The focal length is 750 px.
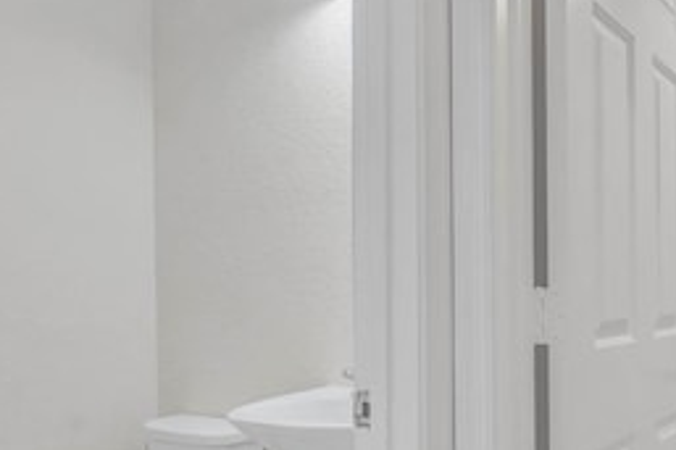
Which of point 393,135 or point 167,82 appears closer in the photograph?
point 393,135

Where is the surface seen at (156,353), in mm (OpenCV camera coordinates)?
(-585, 438, 2555)

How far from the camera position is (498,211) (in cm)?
106

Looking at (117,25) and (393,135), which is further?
(117,25)

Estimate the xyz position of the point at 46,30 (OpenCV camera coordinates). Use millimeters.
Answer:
(-839, -561, 2401)

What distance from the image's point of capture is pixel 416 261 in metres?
1.06

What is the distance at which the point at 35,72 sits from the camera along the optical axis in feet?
7.78

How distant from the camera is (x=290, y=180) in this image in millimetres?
2194

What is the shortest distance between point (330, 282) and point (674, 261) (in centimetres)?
91

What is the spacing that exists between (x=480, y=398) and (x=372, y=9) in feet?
1.95

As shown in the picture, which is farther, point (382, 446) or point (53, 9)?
point (53, 9)

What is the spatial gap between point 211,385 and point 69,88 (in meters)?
1.00

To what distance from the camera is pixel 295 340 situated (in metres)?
2.14

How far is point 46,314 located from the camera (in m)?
2.32

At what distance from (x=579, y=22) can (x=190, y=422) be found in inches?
63.8

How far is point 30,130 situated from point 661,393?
6.21ft

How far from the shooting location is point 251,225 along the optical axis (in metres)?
2.28

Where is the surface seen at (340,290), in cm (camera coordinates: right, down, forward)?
(2, 18, 204)

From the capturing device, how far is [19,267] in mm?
2291

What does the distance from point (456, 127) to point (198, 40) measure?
1569 millimetres

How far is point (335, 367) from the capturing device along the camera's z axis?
2.03 m
